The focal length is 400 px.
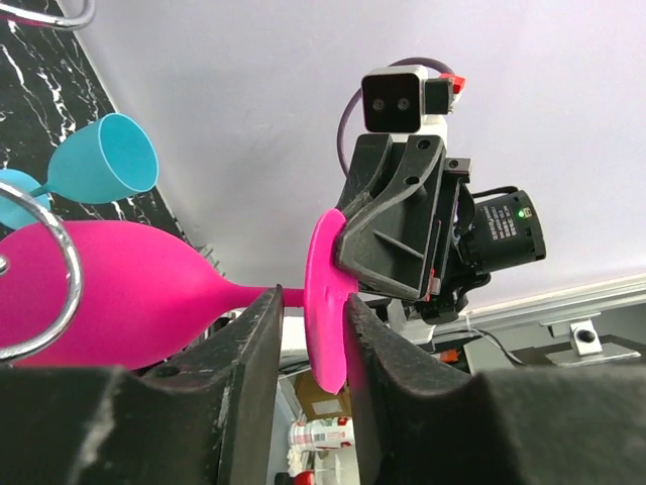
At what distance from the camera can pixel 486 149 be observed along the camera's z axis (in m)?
0.623

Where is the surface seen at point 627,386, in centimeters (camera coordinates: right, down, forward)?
(2.6, 1.2, 3.2)

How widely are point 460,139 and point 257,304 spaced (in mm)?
589

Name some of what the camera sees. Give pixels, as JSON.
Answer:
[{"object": "bowl", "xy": [112, 293]}]

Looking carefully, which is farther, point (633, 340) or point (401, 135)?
point (633, 340)

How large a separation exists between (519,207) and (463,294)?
0.332 ft

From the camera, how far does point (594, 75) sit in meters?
0.548

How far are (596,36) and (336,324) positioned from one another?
0.606m

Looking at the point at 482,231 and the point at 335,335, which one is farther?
the point at 482,231

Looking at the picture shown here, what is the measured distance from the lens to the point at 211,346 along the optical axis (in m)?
0.089

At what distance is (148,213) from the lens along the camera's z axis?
659 mm

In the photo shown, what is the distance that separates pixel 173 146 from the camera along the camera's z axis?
2.335 feet

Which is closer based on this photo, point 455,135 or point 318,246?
point 318,246

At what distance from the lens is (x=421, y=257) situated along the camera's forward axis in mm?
224

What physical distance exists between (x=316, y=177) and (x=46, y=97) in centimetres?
40.9

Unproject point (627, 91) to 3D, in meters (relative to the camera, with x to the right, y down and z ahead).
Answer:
(0.439, -0.216, 0.550)

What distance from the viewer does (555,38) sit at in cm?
53.6

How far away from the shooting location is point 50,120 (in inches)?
20.56
